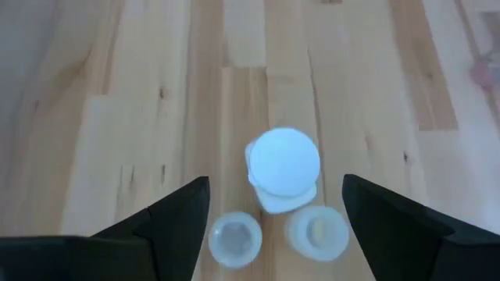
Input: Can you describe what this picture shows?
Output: A dark two-fingered gripper is above a light wooden surface holding a few small white round-topped objects, seen from overhead.
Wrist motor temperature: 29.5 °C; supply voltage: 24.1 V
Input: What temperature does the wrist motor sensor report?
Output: The wrist motor sensor reports 29.5 °C.
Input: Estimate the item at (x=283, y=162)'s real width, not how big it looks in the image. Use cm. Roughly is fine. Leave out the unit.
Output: 4
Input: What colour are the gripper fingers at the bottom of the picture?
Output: Black
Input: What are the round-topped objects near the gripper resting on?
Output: They are resting on a wooden surface.
